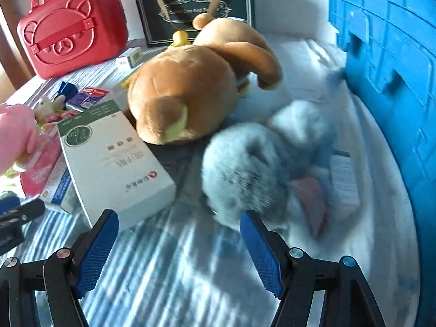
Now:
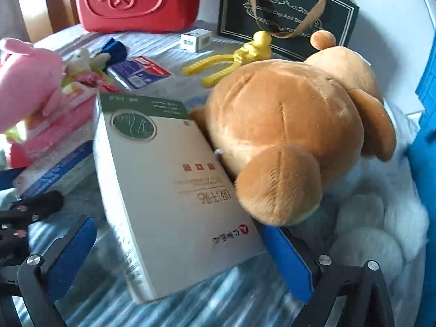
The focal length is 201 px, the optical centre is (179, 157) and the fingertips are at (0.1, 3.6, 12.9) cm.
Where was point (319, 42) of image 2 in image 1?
[200, 24]
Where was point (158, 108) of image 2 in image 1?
[94, 114]
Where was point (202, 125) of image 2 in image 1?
[130, 114]
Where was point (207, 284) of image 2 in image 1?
[159, 216]
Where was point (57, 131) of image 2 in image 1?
[50, 154]
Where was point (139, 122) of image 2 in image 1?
[81, 132]
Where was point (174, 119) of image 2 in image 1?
[105, 117]
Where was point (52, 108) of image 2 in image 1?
[32, 146]
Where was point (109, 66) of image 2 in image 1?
[66, 103]
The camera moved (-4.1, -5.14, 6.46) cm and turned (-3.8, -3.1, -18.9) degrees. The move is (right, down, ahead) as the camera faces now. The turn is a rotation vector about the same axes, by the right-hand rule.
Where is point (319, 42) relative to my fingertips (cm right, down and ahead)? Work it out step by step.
Same point in image 1: (200, 24)
Lens distortion: too large to triangulate
Estimated depth ≈ 13.2 cm
Right of the camera ≈ 13.3 cm
Down from the camera ≈ -10.9 cm
From the fingertips = (right, down, depth) − fingertips = (13.3, -10.9, 13.2) − (0.1, 3.6, 12.9) = (13.2, -14.5, 0.3) cm
Would closing now pinch that exact spot? no
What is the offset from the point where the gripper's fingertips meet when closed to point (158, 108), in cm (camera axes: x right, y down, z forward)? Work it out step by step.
Same point in image 1: (94, 114)
Lens distortion: too large to triangulate
Estimated depth ≈ 14.5 cm
Right of the camera = (x − centre x) × depth / focal length = (158 − 179) × 14.5 / 201 = -1.5 cm
Down from the camera = (y − centre y) × depth / focal length = (108 − 157) × 14.5 / 201 = -3.5 cm
From the fingertips = (right, down, depth) − fingertips = (-1.5, -3.5, 14.5) − (0.1, 3.6, 12.9) = (-1.6, -7.1, 1.6) cm
Would closing now pinch that exact spot? no
